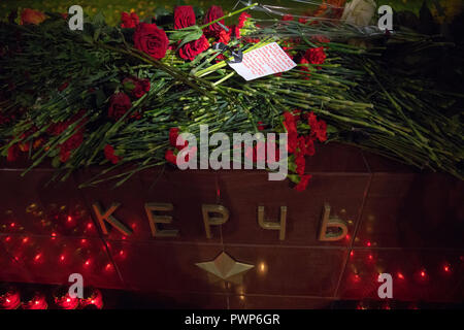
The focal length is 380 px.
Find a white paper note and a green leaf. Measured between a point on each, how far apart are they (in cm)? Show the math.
White paper note: pixel (263, 62), depth ~ 67.1 cm
Green leaf: pixel (187, 35), depth ~ 69.1 cm
Offset across the image ~ 14.6 cm
Depth offset = 69.1 - 67.1 = 2.0 cm
Straight-line distance = sqrt(offset across the image**2 + depth offset**2) = sqrt(14.6**2 + 2.0**2) = 14.7 cm
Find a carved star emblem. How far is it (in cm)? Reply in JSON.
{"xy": [226, 267], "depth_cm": 77.4}
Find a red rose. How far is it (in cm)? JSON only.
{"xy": [151, 40], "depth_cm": 63.4}
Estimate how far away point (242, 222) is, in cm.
70.5
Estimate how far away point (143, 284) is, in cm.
85.2
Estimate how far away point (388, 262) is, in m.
0.75
